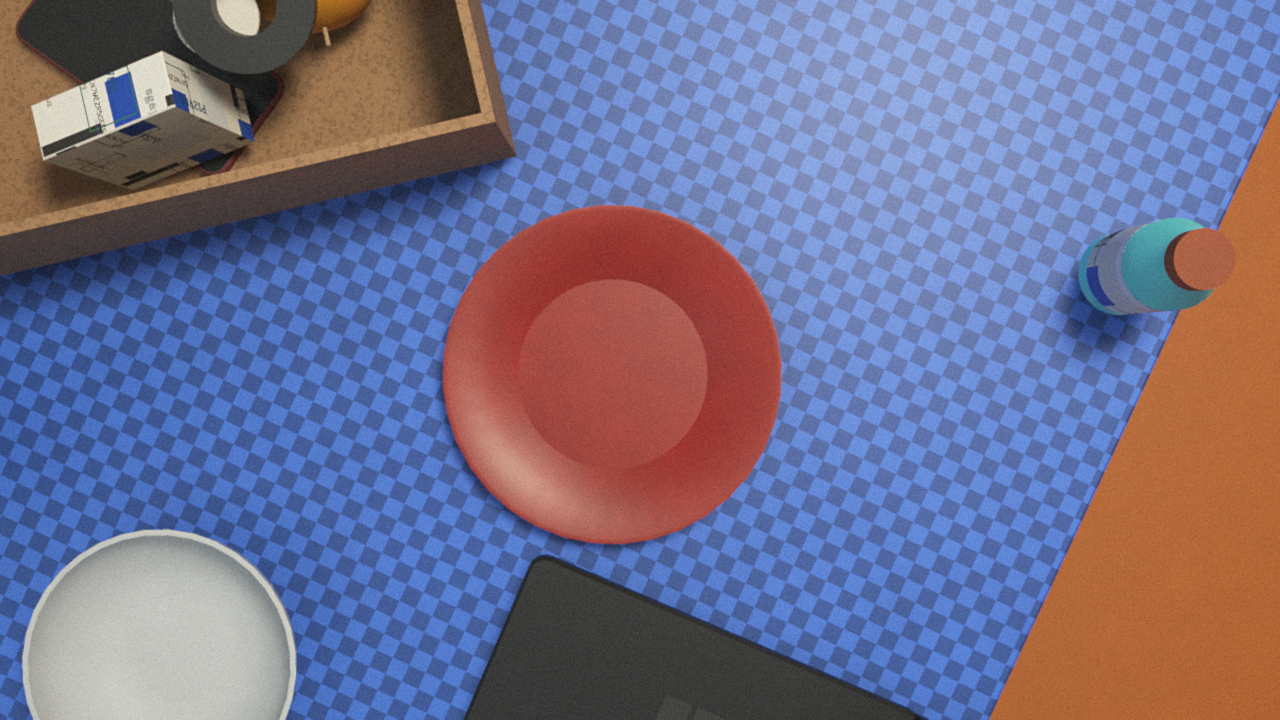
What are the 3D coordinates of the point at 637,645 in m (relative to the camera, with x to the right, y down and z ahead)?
(-0.001, 0.160, 0.800)

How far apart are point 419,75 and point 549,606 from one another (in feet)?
1.014

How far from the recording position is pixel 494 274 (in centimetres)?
79.6

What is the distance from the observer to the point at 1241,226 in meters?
1.549

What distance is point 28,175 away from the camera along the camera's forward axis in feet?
2.650

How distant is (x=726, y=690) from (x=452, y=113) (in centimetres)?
36.1

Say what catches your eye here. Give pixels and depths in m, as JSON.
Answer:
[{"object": "plate", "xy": [612, 374], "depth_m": 0.807}, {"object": "box", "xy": [142, 122], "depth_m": 0.719}]

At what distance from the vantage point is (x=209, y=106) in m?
0.746

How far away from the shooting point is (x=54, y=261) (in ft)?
2.640

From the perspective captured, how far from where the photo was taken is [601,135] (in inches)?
31.92

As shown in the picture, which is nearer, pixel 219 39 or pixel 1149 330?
pixel 219 39

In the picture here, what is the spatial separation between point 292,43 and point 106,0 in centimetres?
15.4

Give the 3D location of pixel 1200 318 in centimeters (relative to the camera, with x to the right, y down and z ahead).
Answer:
(61.0, -4.5, 154.9)

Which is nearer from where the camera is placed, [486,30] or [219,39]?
[219,39]

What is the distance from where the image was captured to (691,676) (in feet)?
2.623

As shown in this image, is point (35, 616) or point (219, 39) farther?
point (35, 616)

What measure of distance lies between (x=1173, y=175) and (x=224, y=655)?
60.4 cm

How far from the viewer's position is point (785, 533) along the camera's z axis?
81.1cm
